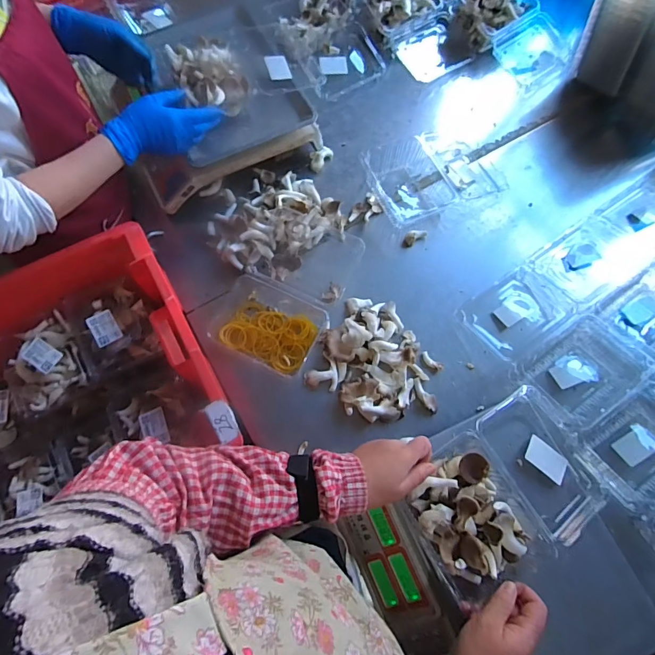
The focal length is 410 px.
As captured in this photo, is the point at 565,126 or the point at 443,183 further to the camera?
the point at 565,126

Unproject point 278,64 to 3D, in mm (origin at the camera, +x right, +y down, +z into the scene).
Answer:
(-93, -499, 770)

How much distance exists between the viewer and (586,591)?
50.6 cm

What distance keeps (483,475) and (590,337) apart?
0.369 meters

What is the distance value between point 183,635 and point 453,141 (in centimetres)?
92.1

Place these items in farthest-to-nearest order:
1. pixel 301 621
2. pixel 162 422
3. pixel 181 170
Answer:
pixel 181 170 → pixel 162 422 → pixel 301 621

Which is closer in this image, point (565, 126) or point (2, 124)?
point (2, 124)

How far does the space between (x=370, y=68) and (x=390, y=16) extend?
0.362 feet

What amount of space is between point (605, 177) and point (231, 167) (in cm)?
82.4

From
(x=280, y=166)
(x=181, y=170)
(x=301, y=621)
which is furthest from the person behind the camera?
(x=280, y=166)

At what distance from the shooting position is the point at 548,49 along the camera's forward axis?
92.9 cm

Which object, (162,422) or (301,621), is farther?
(162,422)

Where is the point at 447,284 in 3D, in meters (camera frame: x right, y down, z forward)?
(0.222, -0.079, 0.752)

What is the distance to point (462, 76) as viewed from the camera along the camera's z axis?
923 millimetres

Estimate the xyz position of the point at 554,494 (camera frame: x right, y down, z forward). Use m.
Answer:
(0.304, 0.224, 0.545)

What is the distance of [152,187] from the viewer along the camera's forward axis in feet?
2.560

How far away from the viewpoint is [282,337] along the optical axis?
694 mm

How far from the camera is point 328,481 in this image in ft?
1.381

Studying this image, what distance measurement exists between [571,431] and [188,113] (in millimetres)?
769

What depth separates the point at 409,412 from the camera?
2.253 ft

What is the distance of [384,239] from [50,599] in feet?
2.339

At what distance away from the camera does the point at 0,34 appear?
0.464 m

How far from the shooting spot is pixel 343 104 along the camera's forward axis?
2.923 feet
